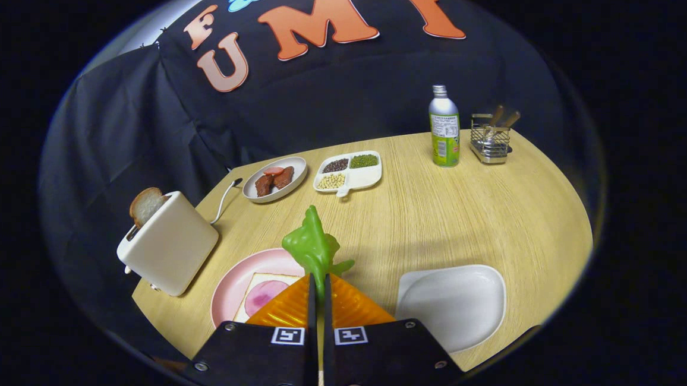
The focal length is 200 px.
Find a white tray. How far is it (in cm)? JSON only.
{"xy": [361, 177], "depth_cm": 39.7}
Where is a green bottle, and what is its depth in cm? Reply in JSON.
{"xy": [443, 110], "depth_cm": 26.3}
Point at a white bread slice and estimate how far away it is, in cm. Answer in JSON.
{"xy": [258, 277], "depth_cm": 24.8}
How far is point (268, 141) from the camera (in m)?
0.86
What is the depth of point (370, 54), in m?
0.43
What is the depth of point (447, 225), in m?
0.24
